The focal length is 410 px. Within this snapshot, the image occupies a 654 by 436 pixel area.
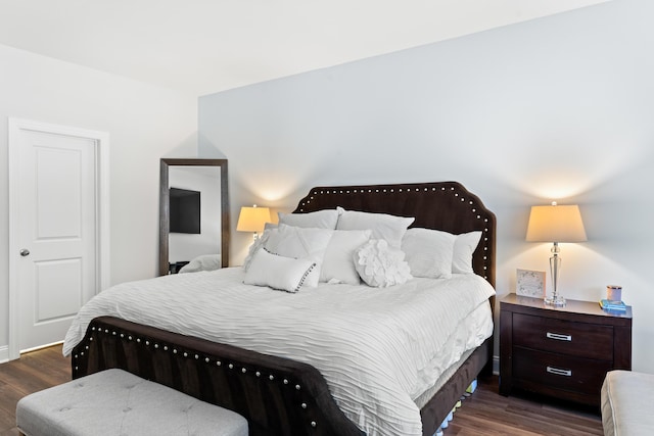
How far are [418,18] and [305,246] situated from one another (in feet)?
5.95

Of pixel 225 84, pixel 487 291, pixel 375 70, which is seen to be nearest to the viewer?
pixel 487 291

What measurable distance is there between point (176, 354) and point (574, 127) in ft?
9.41

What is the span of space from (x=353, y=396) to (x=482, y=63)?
275cm

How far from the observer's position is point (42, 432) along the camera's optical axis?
1.63m

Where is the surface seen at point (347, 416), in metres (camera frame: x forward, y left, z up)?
(1.42, -0.07, -0.69)

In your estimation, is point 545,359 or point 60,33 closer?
point 545,359

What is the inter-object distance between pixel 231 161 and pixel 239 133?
345 millimetres

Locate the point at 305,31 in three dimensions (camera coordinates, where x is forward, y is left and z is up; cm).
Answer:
(314, 17, 143)

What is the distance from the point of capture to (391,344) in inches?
62.6

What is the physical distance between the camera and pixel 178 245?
4.54m

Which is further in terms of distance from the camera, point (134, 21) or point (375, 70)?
point (375, 70)

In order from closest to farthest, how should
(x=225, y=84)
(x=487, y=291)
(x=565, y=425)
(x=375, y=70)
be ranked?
(x=565, y=425)
(x=487, y=291)
(x=375, y=70)
(x=225, y=84)

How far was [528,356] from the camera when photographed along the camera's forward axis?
264cm

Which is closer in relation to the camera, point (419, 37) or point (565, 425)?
point (565, 425)

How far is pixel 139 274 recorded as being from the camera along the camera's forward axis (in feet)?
14.4

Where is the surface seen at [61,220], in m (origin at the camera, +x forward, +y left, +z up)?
(3.80, 2.46, -0.02)

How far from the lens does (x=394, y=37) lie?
3246 millimetres

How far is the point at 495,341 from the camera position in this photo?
10.2 feet

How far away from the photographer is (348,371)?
1.43m

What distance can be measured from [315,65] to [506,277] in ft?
8.30

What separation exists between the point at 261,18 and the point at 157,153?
2.20 m

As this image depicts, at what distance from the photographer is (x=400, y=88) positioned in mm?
3549
